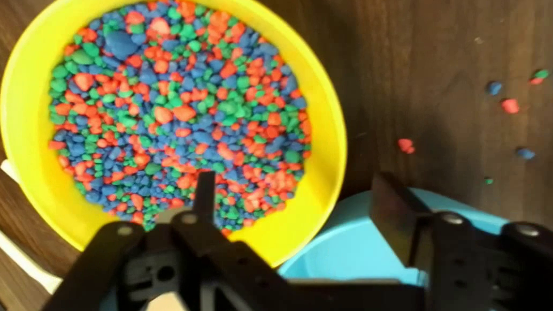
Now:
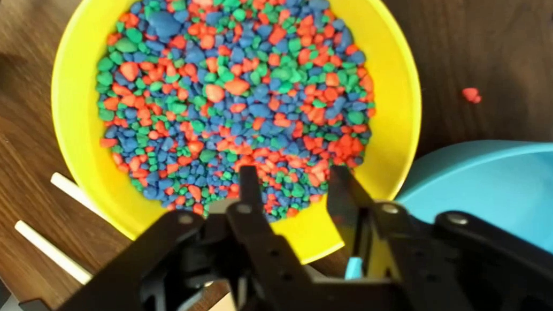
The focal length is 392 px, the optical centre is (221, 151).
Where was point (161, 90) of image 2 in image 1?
[113, 102]
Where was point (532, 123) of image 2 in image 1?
[456, 178]
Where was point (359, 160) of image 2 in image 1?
[291, 195]
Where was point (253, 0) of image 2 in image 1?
[208, 35]
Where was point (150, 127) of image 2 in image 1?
[99, 135]
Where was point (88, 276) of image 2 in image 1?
[30, 264]
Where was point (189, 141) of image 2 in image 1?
[136, 153]
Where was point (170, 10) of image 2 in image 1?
[128, 31]
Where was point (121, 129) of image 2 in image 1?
[70, 133]
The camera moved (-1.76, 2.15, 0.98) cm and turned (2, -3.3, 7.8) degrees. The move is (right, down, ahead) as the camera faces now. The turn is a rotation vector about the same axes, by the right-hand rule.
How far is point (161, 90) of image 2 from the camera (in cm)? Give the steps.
Same point in image 1: (113, 102)
Lens distortion: small
With the camera's turn undone = (113, 102) rotated by (-2, 3.3, -7.8) degrees = (133, 130)
Shift in y = 130 - 90 = 40 px
Pixels from centre = 130 - 151 = -21 px
Depth = (focal length * move down - pixels from centre * move ahead) / shift = (392 * 2.15 - (-21) * 0.98) / 40 = (842.8 - (-20.58)) / 40 = 863.38 / 40 = 21.6 cm
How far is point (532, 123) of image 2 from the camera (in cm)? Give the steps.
Same point in image 1: (456, 178)
Lens distortion: small
With the camera's turn undone = (456, 178) rotated by (-2, 3.3, -7.8) degrees = (491, 158)
Shift in x = 491 - 532 = -41 px
Pixels from centre = 491 - 221 = 270 px
Depth = (focal length * move right - pixels from centre * move ahead) / shift = (392 * (-1.76) - 270 * 0.98) / (-41) = (-689.92 - 264.6) / (-41) = -954.52 / (-41) = 23.3 cm
